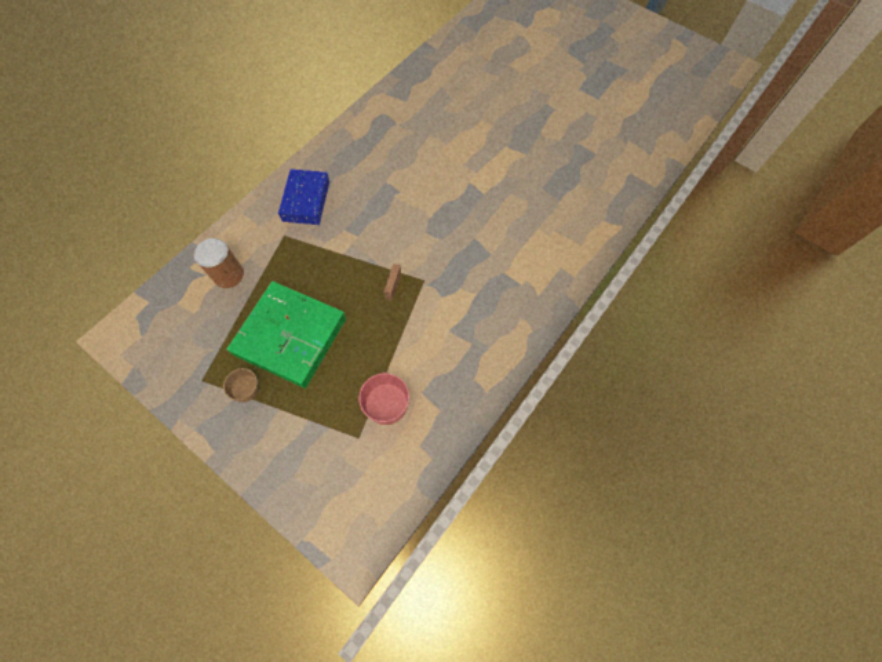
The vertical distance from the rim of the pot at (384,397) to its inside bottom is 0.054 metres.
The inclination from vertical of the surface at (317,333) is 90 deg.
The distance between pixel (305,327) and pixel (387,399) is 0.244 metres.
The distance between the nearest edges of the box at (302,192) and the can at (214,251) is 0.153 metres.
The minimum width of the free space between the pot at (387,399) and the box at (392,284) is 0.198 metres.
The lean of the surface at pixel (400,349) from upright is 87 deg.
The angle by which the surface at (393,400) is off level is 0 deg.
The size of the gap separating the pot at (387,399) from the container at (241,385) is 0.227 metres.
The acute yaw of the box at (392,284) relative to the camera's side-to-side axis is 76 deg.
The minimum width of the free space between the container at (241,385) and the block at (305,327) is 0.018 metres.
